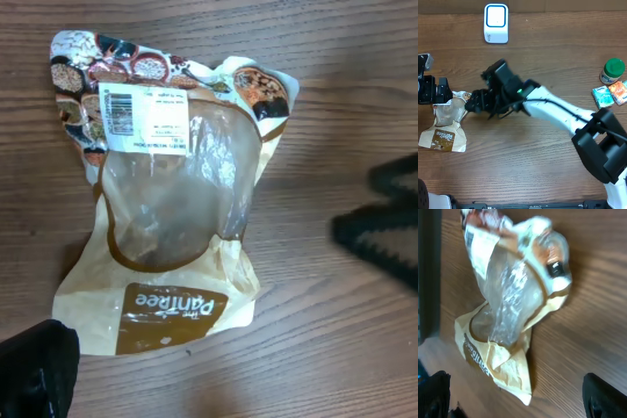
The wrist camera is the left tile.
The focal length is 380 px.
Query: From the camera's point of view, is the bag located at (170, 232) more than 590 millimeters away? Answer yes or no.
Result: No.
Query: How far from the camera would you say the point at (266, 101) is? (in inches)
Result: About 9.5 inches from the camera.
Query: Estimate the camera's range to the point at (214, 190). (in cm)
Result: The depth is 24.4 centimeters.
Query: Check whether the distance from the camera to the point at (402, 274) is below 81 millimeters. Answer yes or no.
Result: No.
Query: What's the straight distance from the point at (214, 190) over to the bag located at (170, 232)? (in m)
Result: Roughly 0.042 meters in a straight line.
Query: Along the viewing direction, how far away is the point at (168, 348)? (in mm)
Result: I'd estimate 321 millimeters.
